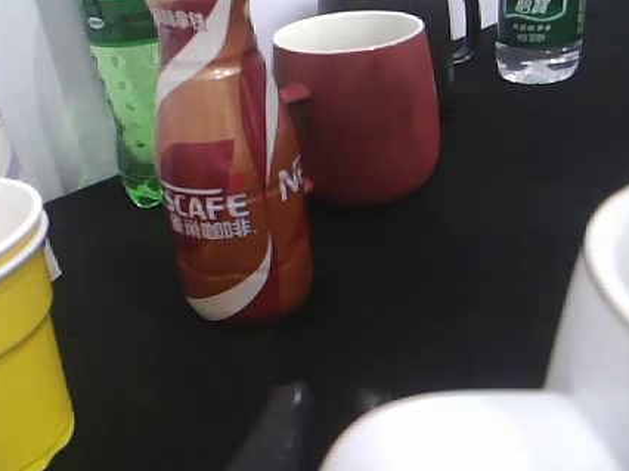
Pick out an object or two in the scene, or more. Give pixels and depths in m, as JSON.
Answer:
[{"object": "Nescafe bottle", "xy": [231, 152], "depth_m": 0.259}, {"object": "red mug", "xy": [361, 99], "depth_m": 0.347}, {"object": "green soda bottle", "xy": [121, 50], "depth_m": 0.352}]

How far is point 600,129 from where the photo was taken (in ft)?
1.39

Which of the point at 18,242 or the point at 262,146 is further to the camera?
the point at 262,146

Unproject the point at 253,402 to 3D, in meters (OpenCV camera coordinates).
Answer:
(-0.021, 0.058, 0.252)

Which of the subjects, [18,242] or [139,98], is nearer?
[18,242]

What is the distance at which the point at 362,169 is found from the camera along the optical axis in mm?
360

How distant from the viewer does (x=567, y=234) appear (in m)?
0.33

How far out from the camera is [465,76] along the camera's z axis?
529 mm

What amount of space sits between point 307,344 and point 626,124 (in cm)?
25.6

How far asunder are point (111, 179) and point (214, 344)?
0.620ft

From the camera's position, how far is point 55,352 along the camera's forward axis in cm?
23.8

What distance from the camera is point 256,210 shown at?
26.8 centimetres

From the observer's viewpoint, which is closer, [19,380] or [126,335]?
[19,380]

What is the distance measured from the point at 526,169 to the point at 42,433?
0.27m

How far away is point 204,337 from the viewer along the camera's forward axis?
0.945 feet

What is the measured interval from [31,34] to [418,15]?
22.0 cm

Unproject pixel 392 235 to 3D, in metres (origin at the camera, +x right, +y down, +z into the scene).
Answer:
(0.037, 0.000, 0.344)

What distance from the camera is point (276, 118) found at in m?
0.27
